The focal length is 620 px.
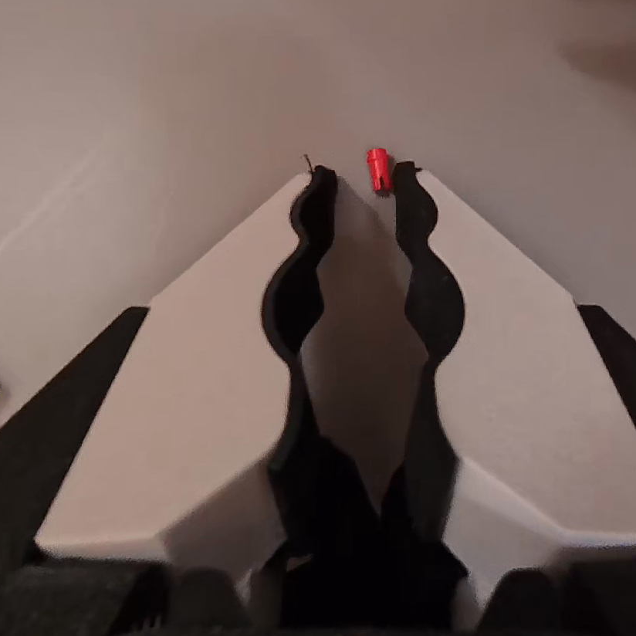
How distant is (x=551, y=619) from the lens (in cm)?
5.9

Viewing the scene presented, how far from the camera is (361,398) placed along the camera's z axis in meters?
0.149

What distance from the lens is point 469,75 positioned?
0.487ft

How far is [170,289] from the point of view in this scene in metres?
0.103

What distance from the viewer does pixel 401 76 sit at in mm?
150

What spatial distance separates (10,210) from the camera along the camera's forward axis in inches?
6.22

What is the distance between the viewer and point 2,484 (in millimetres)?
75

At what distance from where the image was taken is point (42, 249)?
157mm
